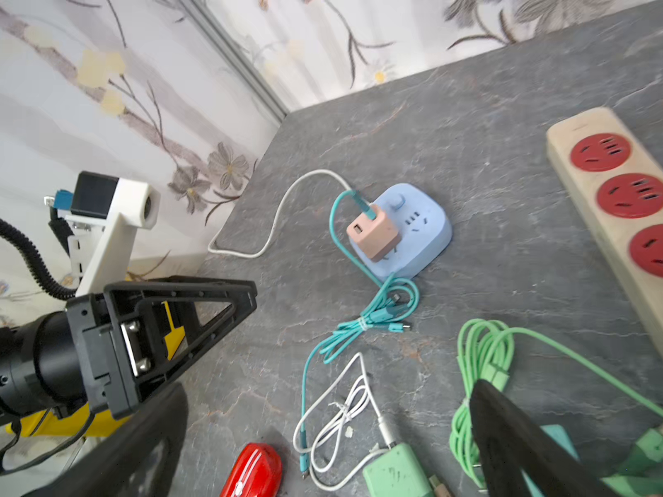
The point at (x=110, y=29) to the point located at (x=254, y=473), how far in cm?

70.9 centimetres

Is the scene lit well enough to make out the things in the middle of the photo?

Yes, the light is bright and even enough to see them clearly.

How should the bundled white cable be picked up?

Grip it gently around the tied middle of the bundle so the loops stay together.

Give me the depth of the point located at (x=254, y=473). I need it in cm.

27.5 centimetres

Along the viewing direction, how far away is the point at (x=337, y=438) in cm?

27.6 centimetres

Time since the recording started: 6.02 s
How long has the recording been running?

The recording has been running for 6.02 s.

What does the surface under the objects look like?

Dark grey with a marble-like pattern

